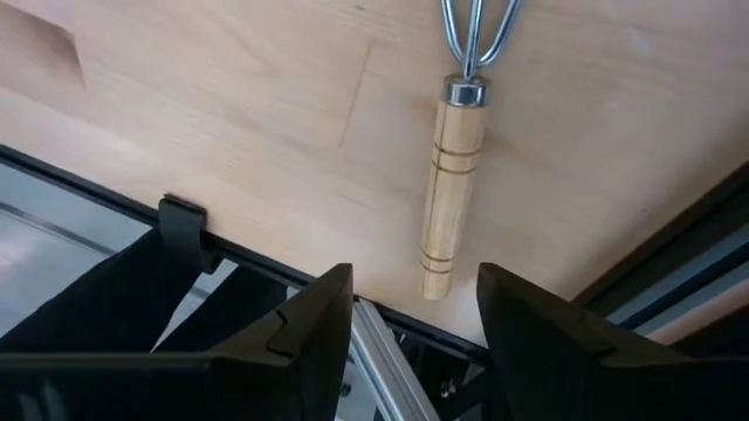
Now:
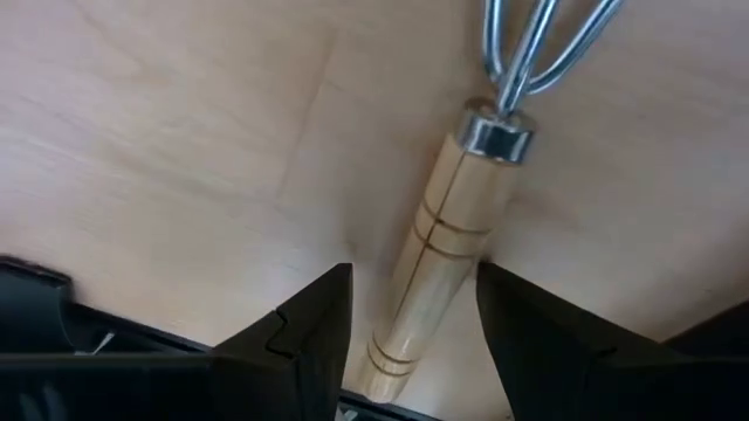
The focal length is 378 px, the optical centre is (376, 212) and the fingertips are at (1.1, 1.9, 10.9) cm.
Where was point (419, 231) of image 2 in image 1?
[433, 160]
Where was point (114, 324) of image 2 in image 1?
[228, 250]
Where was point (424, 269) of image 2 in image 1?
[440, 186]
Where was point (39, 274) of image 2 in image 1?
[187, 207]
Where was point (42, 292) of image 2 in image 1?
[189, 220]
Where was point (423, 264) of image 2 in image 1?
[438, 183]
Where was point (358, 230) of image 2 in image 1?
[398, 173]
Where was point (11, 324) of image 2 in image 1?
[167, 245]
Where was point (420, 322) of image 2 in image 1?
[447, 227]
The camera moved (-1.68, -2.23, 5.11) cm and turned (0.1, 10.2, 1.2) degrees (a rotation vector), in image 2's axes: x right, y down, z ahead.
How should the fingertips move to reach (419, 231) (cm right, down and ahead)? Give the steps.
Match in image 1: (433, 160)
Lens distortion: small
Without the rotation = (433, 160) rotated by (-0.1, -10.2, -1.2) degrees = (364, 161)
Parallax in y = 161 − 231 = -70 px
Pixels from centre = 161 − 212 = -51 px
Depth = (focal length × move down − pixels from centre × move ahead) ÷ parallax = (378 × (-2.23) − (-51) × 5.11) ÷ (-70) = (-842.94 − (-260.61)) ÷ (-70) = -582.33 ÷ (-70) = 8.3 cm
Right of the camera = (x − centre x) × depth ÷ focal length = (419 − 376) × 8.3 ÷ 378 = 0.9 cm
Down from the camera = (y − centre y) × depth ÷ focal length = (231 − 212) × 8.3 ÷ 378 = 0.4 cm
Offset = (right, down, depth) − fingertips = (0.9, 0.4, 8.3) − (1.1, 1.9, 10.9) = (-0.2, -1.5, -2.6) cm
Would closing now pinch that exact spot? no
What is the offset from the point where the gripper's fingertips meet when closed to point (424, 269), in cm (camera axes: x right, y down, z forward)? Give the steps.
Match in image 1: (440, 186)
Lens distortion: small
Without the rotation = (440, 186) rotated by (-0.1, -10.2, -1.2) degrees = (372, 186)
Parallax in y = 186 − 269 = -83 px
Pixels from centre = 186 − 212 = -26 px
Depth = (focal length × move down − pixels from centre × move ahead) ÷ parallax = (378 × (-2.23) − (-26) × 5.11) ÷ (-83) = (-842.94 − (-132.86)) ÷ (-83) = -710.08 ÷ (-83) = 8.6 cm
Right of the camera = (x − centre x) × depth ÷ focal length = (424 − 376) × 8.6 ÷ 378 = 1.1 cm
Down from the camera = (y − centre y) × depth ÷ focal length = (269 − 212) × 8.6 ÷ 378 = 1.3 cm
Offset = (right, down, depth) − fingertips = (1.1, 1.3, 8.6) − (1.1, 1.9, 10.9) = (0.0, -0.6, -2.3) cm
Would closing now pinch that exact spot? maybe
